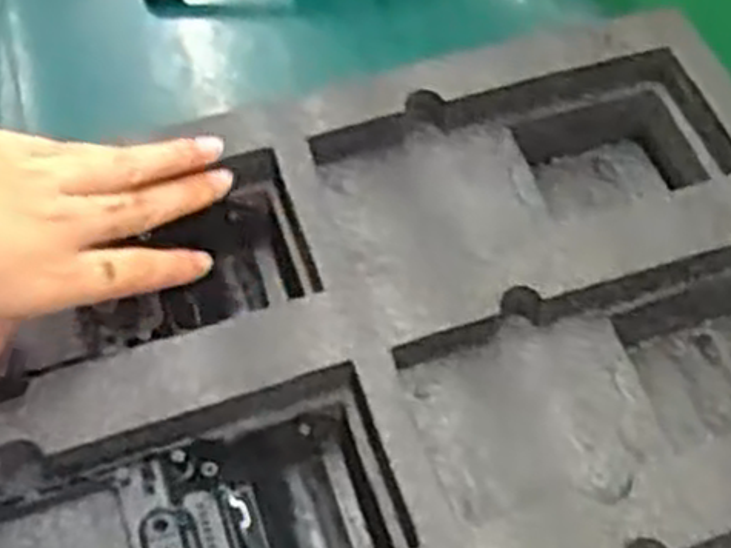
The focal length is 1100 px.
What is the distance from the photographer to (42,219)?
0.416m

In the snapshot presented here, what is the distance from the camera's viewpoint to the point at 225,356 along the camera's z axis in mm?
450

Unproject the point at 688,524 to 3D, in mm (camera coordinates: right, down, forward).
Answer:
(122, 94, 411)

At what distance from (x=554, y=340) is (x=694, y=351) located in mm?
86

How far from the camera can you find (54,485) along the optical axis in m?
0.437

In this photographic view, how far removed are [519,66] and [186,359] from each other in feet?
0.694

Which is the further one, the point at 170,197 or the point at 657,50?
the point at 657,50

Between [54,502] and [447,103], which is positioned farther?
[447,103]

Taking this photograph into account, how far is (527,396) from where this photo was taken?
0.469 m

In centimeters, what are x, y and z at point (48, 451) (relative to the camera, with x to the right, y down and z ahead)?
(-11.9, 6.7, 43.0)

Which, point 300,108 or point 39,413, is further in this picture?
point 300,108

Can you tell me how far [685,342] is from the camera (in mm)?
526

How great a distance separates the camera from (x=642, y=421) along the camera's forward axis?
465 millimetres

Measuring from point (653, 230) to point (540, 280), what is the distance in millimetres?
61

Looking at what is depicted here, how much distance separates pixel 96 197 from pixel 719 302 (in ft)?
0.947

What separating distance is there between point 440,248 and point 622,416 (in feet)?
0.358

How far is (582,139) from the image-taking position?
579 millimetres

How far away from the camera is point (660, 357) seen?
524 mm

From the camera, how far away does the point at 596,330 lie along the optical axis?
484mm

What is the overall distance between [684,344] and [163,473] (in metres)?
0.251

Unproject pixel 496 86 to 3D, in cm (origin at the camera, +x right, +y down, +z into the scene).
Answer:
(6.3, -9.0, 52.5)
